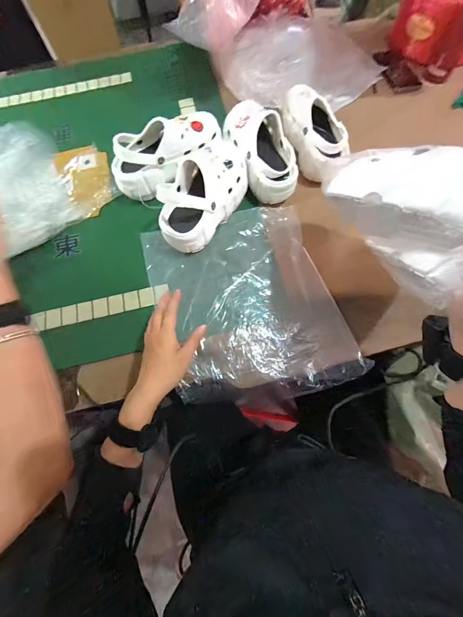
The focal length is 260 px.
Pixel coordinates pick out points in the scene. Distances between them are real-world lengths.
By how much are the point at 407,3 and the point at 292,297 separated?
84.0cm

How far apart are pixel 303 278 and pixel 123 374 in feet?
1.314

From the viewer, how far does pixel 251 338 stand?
490 millimetres

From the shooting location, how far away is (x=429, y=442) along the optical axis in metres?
0.466

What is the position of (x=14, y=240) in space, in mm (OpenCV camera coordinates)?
(-422, -132, 508)

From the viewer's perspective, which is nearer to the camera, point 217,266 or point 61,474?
point 61,474

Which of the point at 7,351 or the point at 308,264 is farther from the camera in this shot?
the point at 308,264

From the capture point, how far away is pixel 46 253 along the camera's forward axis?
0.557 meters

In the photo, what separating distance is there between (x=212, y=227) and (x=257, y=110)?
0.929 feet

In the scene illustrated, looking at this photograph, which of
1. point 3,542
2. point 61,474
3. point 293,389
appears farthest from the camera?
point 293,389

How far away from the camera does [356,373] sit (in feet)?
1.553

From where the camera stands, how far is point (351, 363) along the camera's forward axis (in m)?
0.481

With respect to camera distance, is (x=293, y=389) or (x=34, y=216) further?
(x=34, y=216)

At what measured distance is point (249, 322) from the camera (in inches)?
19.63

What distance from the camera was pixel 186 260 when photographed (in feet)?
1.758

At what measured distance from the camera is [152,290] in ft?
1.706

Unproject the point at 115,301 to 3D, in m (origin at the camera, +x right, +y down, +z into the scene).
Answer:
(-0.230, -0.014, 0.517)

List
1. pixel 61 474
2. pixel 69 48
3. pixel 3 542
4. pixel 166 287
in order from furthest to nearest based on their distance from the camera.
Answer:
1. pixel 69 48
2. pixel 166 287
3. pixel 61 474
4. pixel 3 542

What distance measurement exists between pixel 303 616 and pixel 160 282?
23.79 inches

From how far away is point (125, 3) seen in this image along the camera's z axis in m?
1.568

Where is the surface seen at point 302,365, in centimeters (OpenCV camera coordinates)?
(13.2, 10.6, 48.8)

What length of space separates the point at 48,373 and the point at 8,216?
1.256 feet

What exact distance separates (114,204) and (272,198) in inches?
14.24
